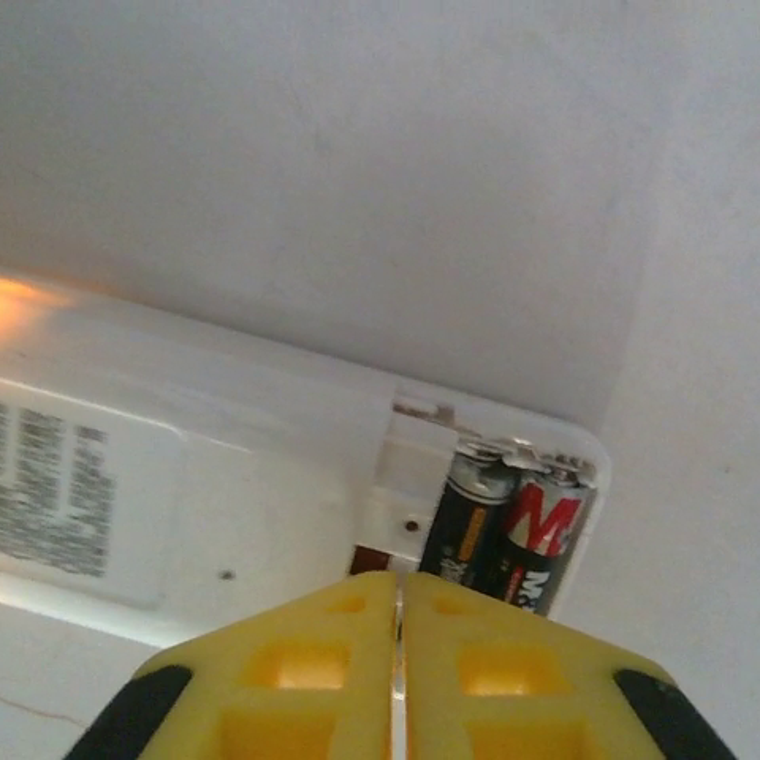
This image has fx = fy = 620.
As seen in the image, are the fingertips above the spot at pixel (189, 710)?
Yes.
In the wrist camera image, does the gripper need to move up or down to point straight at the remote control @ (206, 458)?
Up.
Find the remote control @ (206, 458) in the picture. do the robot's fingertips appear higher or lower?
Lower.
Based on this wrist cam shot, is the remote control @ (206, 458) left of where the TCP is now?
Yes.
